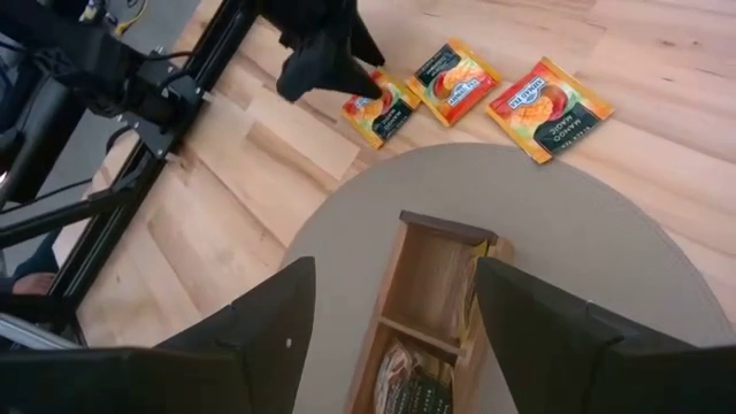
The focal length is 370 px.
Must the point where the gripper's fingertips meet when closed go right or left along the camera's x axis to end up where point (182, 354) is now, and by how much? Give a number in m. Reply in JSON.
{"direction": "left", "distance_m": 0.030}

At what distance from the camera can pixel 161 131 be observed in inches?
21.94

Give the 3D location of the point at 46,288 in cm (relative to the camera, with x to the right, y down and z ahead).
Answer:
(-52.3, 12.9, 60.7)

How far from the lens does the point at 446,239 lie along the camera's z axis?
30.9cm

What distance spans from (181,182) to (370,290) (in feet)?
1.171

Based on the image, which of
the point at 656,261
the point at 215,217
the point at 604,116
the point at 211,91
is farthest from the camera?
the point at 211,91

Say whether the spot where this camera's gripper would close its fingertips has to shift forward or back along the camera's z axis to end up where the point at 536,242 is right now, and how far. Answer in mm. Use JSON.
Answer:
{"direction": "forward", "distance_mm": 175}

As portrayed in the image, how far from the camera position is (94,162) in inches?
27.55

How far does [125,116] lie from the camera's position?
2.086ft

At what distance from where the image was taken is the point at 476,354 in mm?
258

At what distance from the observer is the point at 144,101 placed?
0.513 metres

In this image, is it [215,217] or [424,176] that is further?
[215,217]

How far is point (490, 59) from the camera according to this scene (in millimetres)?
343

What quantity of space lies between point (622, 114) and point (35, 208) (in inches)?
39.50

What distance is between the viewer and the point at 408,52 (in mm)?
393

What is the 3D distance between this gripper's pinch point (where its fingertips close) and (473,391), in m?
0.214

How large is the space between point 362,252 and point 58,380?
326 mm

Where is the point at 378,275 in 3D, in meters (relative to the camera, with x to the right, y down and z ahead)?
(0.013, 0.060, 0.344)

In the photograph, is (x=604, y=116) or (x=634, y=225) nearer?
(x=634, y=225)

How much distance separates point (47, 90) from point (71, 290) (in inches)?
16.70

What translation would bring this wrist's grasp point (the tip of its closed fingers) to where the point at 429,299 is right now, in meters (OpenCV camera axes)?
(0.042, 0.055, 0.196)

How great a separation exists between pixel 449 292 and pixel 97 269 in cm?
57.7

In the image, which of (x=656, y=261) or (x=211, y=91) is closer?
(x=656, y=261)

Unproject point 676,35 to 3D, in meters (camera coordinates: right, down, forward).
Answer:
(0.230, -0.129, 0.272)

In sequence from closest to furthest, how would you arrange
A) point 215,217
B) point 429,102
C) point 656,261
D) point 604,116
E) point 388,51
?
point 656,261 < point 604,116 < point 429,102 < point 388,51 < point 215,217

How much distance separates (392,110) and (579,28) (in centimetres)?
17.4

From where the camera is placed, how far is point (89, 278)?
1.942 feet
